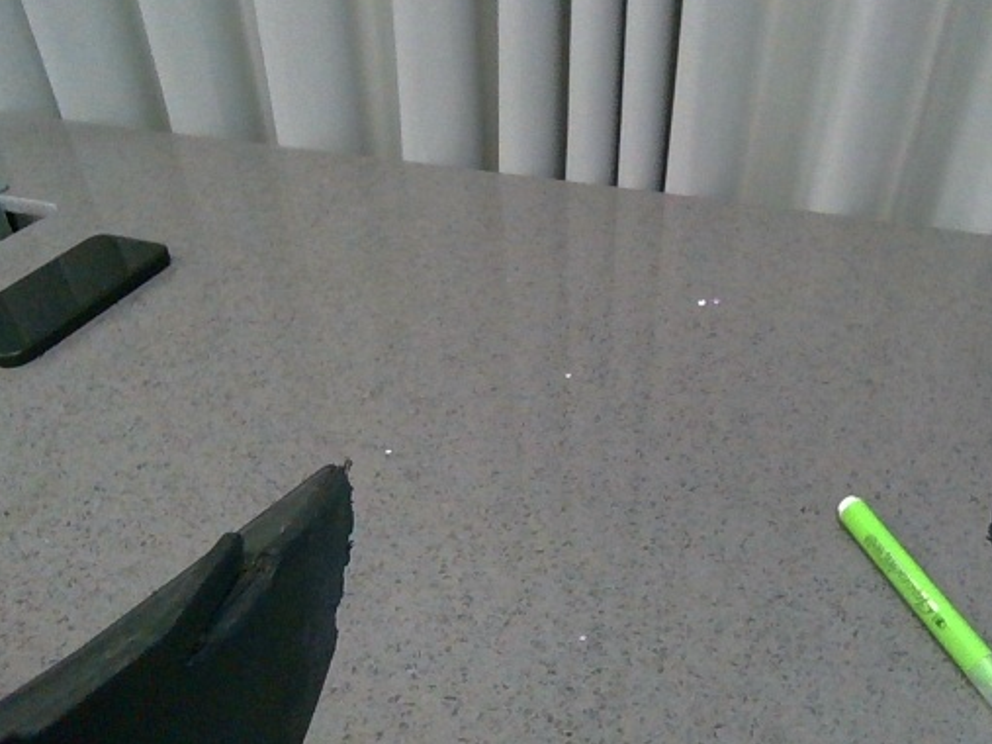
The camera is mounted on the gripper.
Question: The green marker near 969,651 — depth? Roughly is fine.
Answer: 13 inches

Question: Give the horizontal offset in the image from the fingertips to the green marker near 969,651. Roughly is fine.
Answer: right: 6 inches

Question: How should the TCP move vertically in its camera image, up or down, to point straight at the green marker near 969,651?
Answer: down

